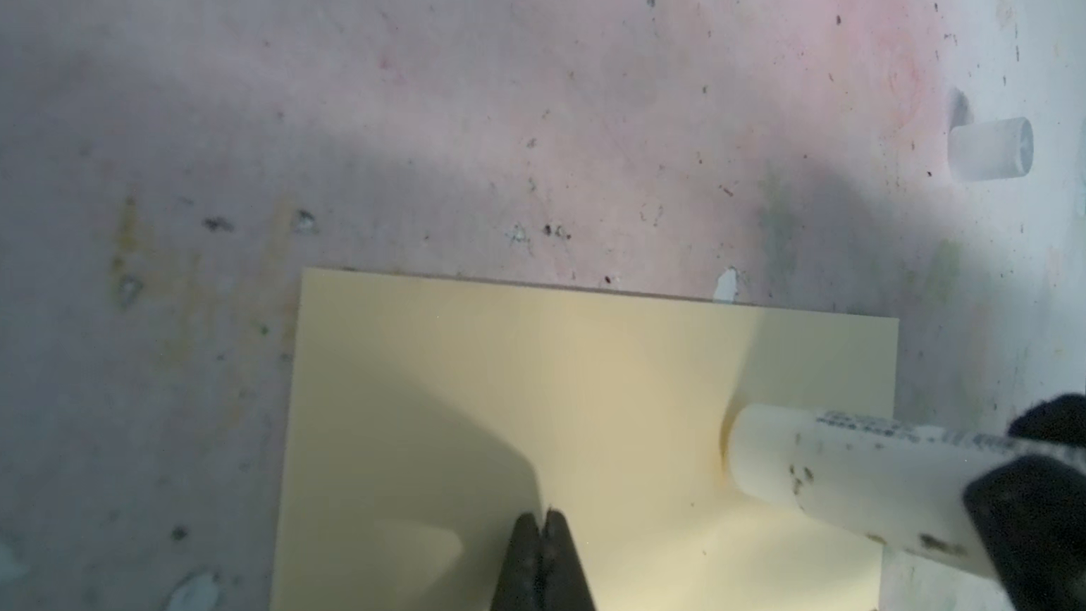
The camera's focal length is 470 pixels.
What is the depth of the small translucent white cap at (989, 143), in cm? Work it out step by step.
Actual size ≈ 2.5 cm
Opposite edges: (987, 122), (994, 179)
Apparent size = √((994 - 987)² + (179 - 122)²) = 57 px
Depth = focal length · actual size / apparent size = 470 · 2.5 / 57 = 20.6 cm
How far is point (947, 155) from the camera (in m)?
0.228
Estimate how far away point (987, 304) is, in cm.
26.7
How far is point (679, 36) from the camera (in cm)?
12.2
